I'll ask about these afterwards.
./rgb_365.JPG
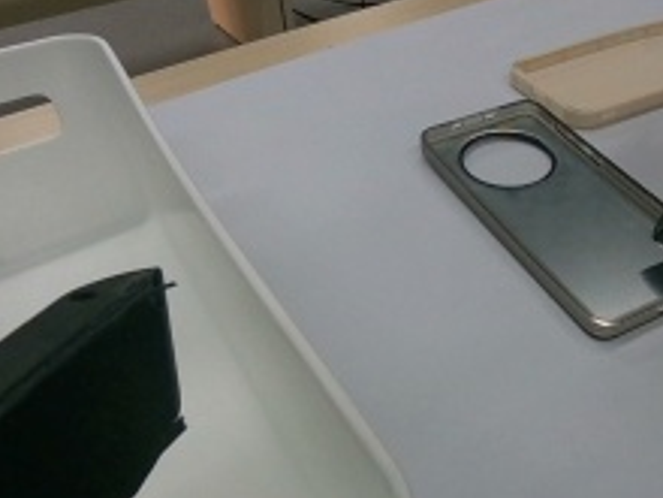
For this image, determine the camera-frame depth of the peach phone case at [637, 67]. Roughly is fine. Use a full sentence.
The camera is separated from the peach phone case at [637, 67] by 42 cm.
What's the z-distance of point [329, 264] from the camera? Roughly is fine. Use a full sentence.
The range from the camera to point [329, 264] is 31 cm.
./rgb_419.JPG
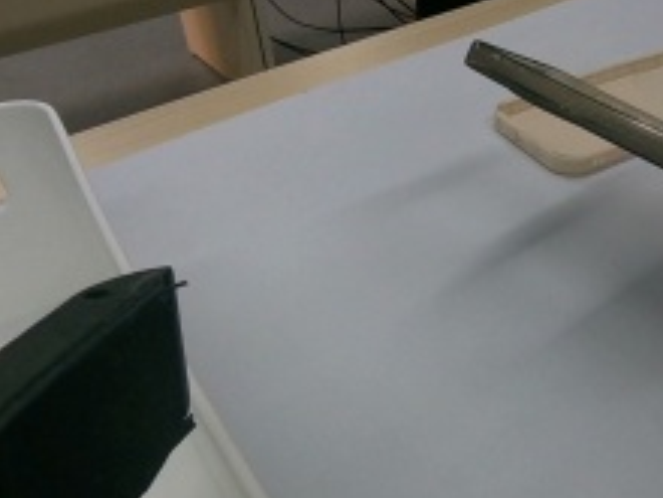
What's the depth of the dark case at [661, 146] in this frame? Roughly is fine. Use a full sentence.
The camera sees the dark case at [661, 146] at a depth of 21 cm.
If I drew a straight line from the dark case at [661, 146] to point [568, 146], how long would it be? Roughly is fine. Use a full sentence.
As the crow flies, the dark case at [661, 146] to point [568, 146] is 17 cm.
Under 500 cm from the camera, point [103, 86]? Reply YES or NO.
YES.
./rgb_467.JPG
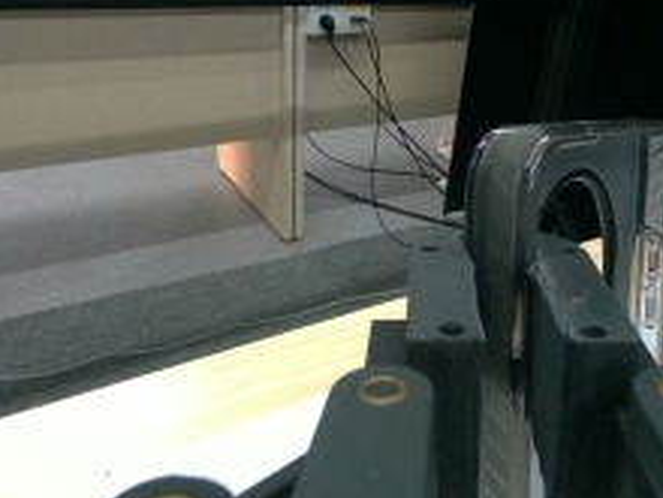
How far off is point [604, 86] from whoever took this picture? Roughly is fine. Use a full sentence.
Measured from the camera, point [604, 86] is 136 cm away.
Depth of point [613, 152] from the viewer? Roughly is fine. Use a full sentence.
From where the picture was taken, point [613, 152] is about 11 cm away.
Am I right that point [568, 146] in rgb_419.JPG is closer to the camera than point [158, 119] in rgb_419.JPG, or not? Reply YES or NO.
YES.
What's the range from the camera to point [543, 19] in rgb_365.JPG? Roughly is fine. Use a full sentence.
Point [543, 19] in rgb_365.JPG has a depth from the camera of 50 cm.
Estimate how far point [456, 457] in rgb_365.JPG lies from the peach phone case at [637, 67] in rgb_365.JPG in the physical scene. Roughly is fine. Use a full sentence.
The actual distance between the peach phone case at [637, 67] in rgb_365.JPG and point [456, 457] in rgb_365.JPG is close to 32 cm.
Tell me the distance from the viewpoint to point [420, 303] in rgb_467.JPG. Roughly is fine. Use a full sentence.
Relative to the camera, point [420, 303] in rgb_467.JPG sits at a depth of 9 cm.
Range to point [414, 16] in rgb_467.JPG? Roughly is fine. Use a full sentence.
The distance from the camera to point [414, 16] in rgb_467.JPG is 172 cm.
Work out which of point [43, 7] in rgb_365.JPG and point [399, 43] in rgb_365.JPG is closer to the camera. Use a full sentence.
Of point [43, 7] in rgb_365.JPG and point [399, 43] in rgb_365.JPG, the lower depth value goes to point [399, 43] in rgb_365.JPG.
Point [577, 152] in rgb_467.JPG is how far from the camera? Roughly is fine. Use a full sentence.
In camera coordinates, point [577, 152] in rgb_467.JPG has a depth of 10 cm.
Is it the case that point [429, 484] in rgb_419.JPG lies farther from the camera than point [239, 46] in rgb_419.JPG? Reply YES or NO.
NO.
